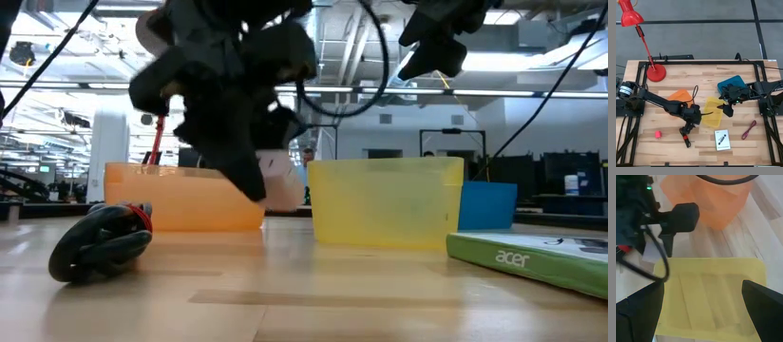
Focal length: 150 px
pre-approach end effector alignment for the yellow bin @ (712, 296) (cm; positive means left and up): (-3.3, -11.6)
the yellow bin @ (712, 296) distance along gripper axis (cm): 15.6
